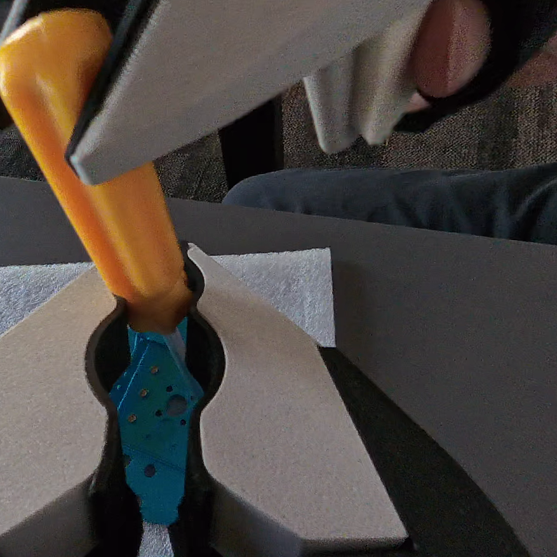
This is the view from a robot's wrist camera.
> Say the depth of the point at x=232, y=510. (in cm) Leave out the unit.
6.8
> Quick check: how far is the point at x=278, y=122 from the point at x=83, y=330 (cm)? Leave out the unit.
65.7
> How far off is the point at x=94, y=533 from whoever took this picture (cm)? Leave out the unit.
6.8
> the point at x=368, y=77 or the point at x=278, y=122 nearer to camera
point at x=368, y=77
